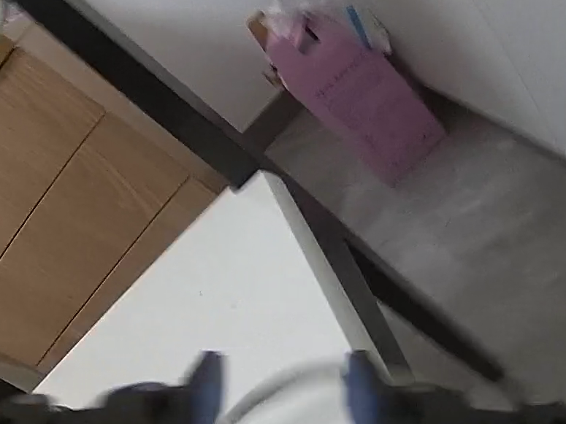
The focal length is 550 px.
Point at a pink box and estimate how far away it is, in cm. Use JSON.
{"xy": [350, 85], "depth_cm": 75.1}
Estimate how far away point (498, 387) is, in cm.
58.4
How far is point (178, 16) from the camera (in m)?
1.049
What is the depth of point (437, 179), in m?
0.819
